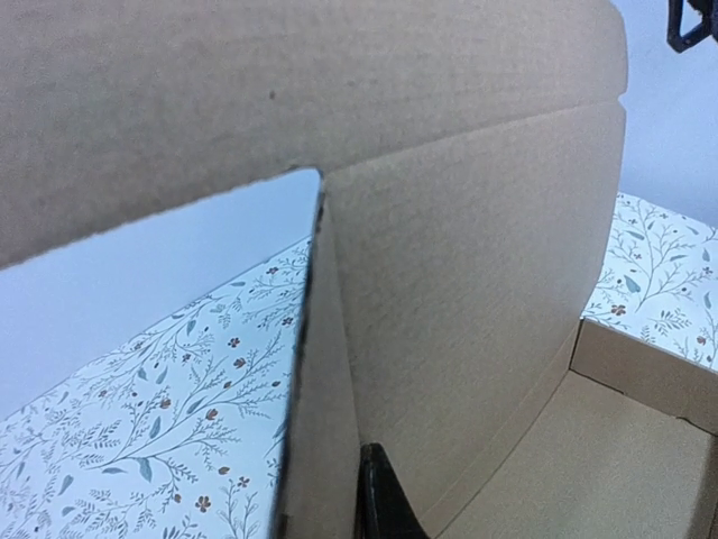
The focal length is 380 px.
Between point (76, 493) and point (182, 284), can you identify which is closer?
point (76, 493)

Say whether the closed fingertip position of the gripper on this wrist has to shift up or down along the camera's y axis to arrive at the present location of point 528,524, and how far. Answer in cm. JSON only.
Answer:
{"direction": "down", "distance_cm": 13.3}

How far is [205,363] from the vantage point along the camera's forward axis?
1.448 ft

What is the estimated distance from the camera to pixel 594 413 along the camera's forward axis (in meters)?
0.270

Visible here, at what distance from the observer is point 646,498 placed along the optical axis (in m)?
0.199

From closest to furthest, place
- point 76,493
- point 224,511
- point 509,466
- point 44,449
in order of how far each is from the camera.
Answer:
point 509,466, point 224,511, point 76,493, point 44,449

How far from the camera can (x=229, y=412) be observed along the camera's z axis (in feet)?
1.216

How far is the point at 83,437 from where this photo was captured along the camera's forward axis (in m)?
0.369

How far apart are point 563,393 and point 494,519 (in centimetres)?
13.4

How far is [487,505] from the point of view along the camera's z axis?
22.9 centimetres

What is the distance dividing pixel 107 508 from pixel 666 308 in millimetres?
643

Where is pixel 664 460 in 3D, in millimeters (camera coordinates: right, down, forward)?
(252, 161, 213)

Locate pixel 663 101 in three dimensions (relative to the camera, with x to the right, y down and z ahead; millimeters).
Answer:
(482, -254, 428)

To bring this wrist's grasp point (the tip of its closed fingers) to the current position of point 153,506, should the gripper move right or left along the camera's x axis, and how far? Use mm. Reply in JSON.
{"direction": "left", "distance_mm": 199}

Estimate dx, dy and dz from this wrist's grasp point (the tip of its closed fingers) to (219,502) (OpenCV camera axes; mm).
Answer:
(-124, 164, 193)

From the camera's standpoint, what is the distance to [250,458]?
32.1 cm

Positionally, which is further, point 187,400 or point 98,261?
point 98,261

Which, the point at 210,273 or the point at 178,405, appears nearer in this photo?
the point at 178,405

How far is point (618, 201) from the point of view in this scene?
504 mm

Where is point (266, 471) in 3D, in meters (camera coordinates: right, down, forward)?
(-0.081, 0.188, 0.307)

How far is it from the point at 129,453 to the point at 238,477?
153mm

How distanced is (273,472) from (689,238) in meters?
0.593

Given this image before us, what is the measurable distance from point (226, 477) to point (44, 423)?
0.349m

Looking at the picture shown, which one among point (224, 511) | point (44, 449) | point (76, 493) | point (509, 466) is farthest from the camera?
point (44, 449)

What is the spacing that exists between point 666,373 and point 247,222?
0.555 meters

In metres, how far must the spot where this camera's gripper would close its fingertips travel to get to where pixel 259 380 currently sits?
0.335

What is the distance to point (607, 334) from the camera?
271 mm
